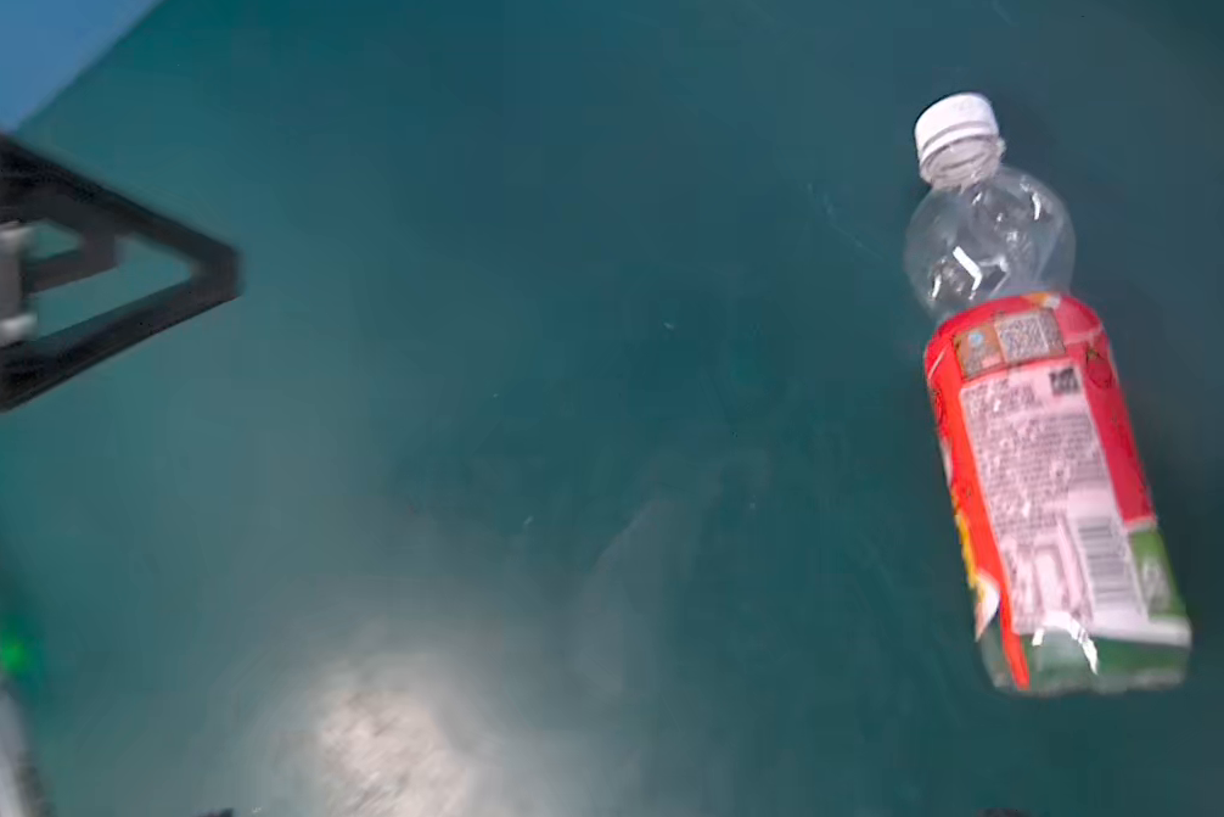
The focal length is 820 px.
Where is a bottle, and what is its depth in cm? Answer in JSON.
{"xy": [1081, 621], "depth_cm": 25.4}
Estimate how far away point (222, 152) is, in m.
0.48
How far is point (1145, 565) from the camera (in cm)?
25.6
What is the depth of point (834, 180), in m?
0.38
